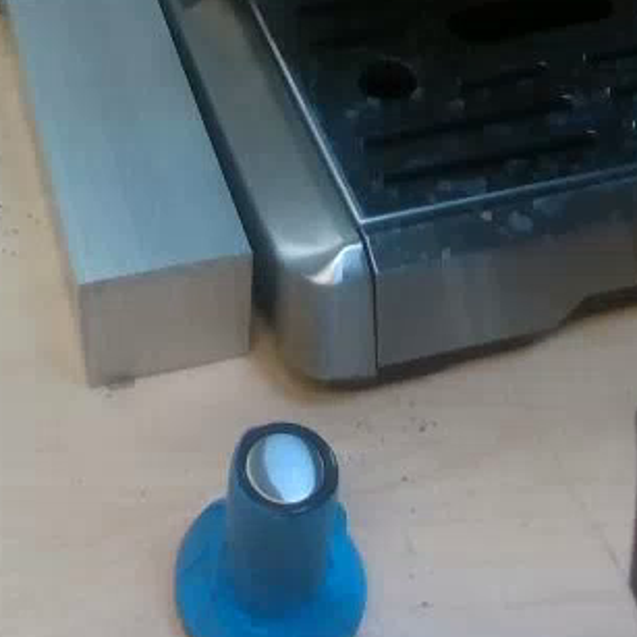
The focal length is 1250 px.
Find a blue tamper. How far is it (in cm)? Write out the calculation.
Position in the image: (270, 575)
Edges: (179, 550), (355, 550)
Span in the image = 355 - 179 = 176 px
Physical span ≈ 4.6 cm
Depth = focal length * physical span / span in the image = 1250 * 4.6 / 176 = 32.7 cm
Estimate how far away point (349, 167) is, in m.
0.364
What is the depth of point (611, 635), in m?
0.330
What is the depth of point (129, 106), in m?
0.391
